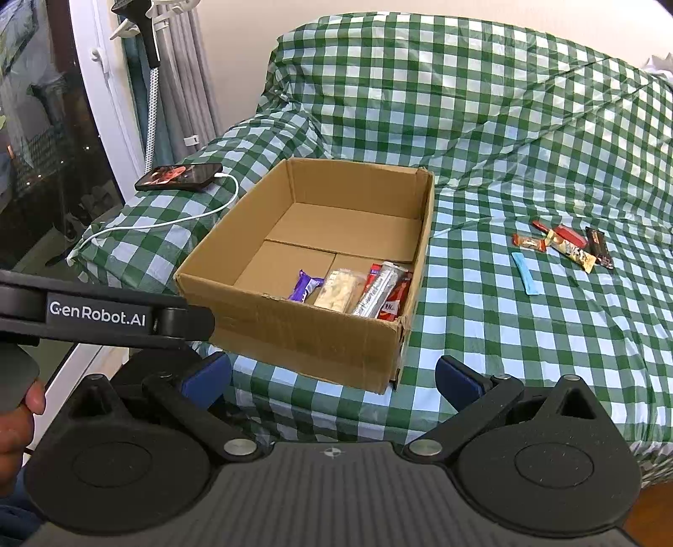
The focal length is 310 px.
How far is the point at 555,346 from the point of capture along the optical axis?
36.7 centimetres

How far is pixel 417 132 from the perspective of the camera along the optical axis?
697 millimetres

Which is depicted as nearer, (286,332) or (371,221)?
(286,332)

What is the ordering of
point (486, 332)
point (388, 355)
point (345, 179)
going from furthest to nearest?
1. point (345, 179)
2. point (486, 332)
3. point (388, 355)

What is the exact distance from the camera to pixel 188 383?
93 mm

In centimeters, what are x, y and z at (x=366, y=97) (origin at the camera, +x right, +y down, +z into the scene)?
(8.1, -45.9, 68.8)

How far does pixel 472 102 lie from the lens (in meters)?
0.61

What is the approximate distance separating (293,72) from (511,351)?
817 mm

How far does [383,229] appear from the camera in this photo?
1.815 ft

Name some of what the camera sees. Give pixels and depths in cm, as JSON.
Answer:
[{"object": "bed", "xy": [505, 319], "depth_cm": 41.5}, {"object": "blue stick", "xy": [524, 272], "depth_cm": 47.6}, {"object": "loose snacks", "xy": [563, 246], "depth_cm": 49.7}]

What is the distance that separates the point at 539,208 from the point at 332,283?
55.0cm

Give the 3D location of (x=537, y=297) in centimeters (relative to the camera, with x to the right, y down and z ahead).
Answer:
(33.4, 2.7, 43.8)

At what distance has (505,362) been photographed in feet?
1.19

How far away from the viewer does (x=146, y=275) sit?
1.165 feet

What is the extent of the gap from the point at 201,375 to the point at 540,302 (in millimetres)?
502

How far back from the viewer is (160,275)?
370 mm

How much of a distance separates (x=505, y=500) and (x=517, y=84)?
0.84 meters

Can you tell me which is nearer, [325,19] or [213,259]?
[213,259]
